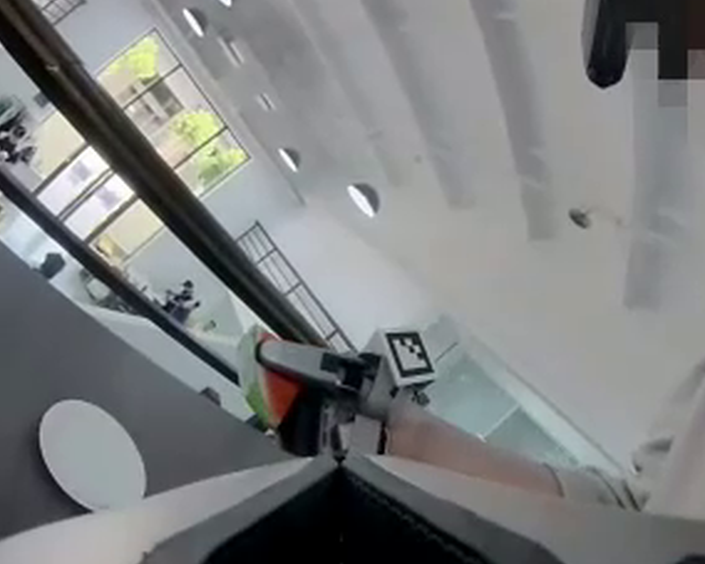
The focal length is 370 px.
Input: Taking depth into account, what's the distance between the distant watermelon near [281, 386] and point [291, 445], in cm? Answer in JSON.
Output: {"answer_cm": 7.0}
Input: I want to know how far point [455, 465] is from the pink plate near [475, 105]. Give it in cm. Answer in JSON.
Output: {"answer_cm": null}
